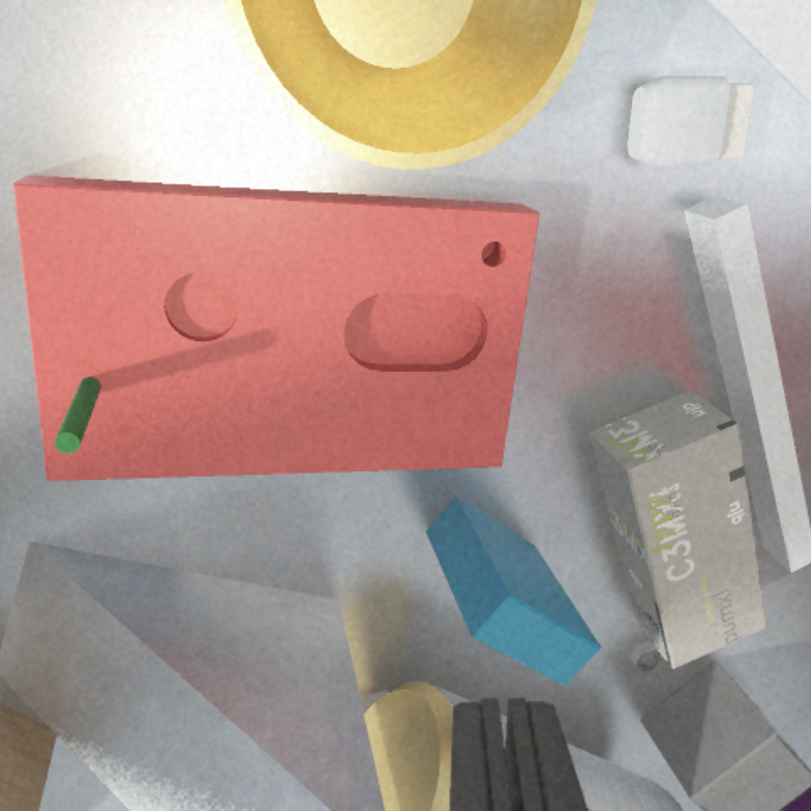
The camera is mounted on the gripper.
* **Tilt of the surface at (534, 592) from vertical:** 0 degrees
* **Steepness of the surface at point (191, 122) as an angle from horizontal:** 0 degrees
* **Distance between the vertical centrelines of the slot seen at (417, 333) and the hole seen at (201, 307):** 6 centimetres
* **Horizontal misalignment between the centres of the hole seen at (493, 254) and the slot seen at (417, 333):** 3 centimetres
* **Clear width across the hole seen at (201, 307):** 2 centimetres
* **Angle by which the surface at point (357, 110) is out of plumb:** 36 degrees
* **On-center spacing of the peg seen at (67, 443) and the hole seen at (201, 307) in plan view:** 3 centimetres
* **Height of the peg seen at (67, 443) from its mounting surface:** 3 centimetres
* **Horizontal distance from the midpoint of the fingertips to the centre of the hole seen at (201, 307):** 4 centimetres
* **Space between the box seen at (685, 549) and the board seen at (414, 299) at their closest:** 3 centimetres
